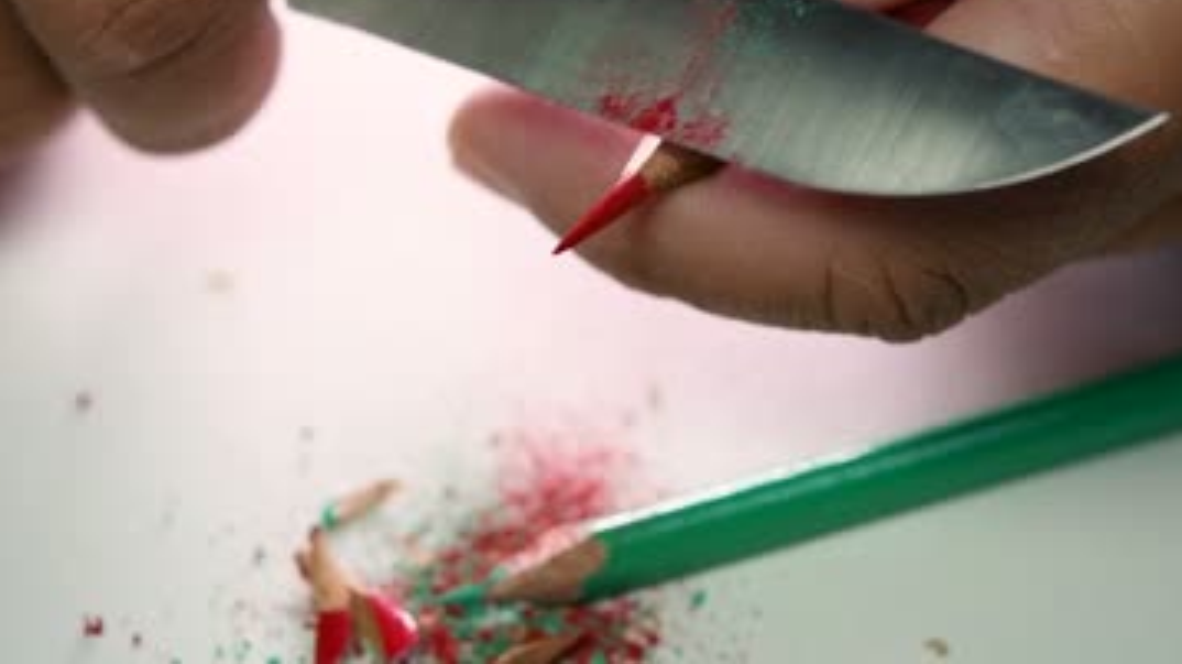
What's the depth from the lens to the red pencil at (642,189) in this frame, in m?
0.272 m
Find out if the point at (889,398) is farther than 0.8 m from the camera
No
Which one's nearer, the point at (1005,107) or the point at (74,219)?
The point at (1005,107)
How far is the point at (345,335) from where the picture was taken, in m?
0.325 m
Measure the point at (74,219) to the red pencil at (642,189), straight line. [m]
0.103 m
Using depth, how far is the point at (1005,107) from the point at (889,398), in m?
0.077 m
